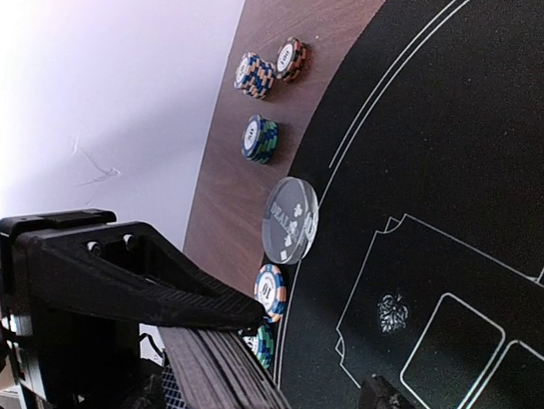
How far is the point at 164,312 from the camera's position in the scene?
0.10m

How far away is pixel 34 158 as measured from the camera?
0.47 m

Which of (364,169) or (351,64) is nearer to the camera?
(364,169)

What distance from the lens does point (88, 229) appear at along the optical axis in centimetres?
11.8

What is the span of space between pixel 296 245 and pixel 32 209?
522mm

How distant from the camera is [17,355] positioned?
101 mm

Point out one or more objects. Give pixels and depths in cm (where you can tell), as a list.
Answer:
- deck (239, 383): 7.0 cm
- clear dealer disc (290, 220)

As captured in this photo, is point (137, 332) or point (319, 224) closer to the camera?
point (137, 332)

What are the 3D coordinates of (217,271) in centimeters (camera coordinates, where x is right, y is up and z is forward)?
(-6.1, -7.5, 37.2)

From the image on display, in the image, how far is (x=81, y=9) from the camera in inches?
16.90

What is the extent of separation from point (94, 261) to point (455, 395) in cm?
14.0

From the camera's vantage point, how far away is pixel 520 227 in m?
0.10

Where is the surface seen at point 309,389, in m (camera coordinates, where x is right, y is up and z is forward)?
(0.024, -0.111, 0.183)

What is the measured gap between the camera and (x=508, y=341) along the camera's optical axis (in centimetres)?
9.1

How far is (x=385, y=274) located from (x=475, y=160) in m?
0.07

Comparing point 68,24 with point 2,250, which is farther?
point 68,24

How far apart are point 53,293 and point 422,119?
0.550 ft

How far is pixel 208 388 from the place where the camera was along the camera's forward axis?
6.7cm
